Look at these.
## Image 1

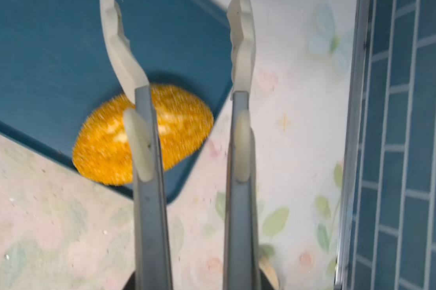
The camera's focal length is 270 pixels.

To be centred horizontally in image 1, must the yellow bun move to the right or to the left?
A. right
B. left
A.
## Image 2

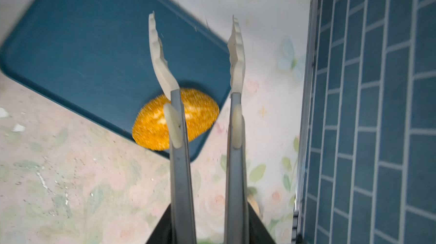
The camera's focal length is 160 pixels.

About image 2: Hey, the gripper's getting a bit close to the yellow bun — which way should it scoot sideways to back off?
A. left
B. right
B.
